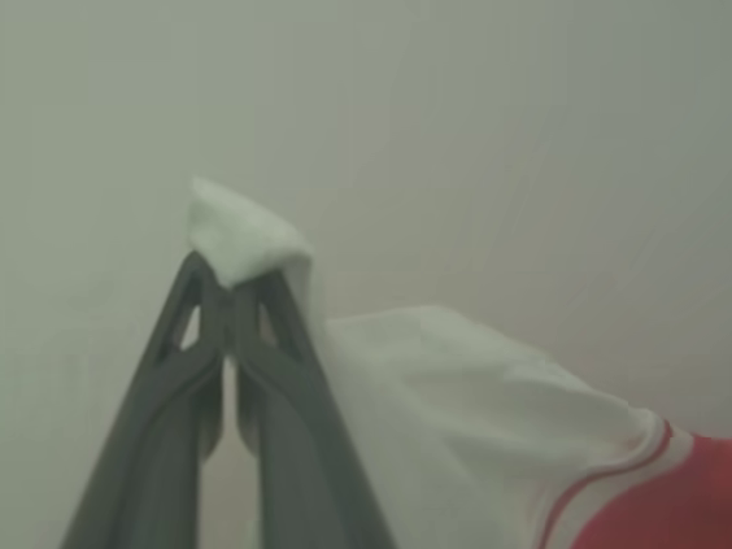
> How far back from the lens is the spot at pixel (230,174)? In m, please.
0.271 m
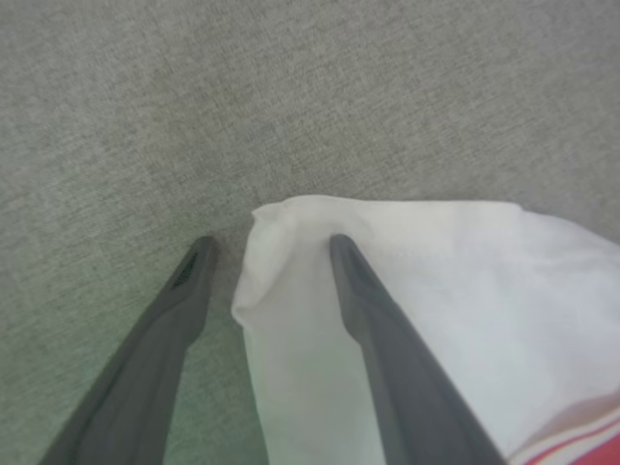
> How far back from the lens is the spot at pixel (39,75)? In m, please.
0.078 m
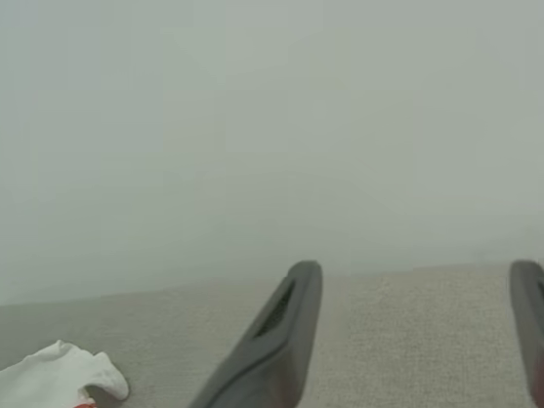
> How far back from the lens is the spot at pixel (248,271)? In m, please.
0.731 m
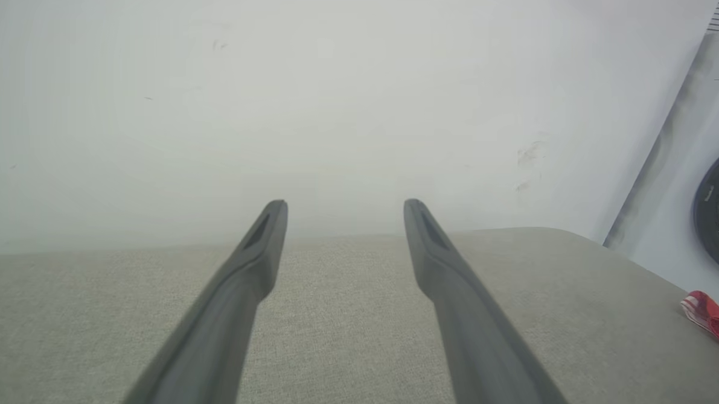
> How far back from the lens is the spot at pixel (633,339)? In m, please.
0.322 m
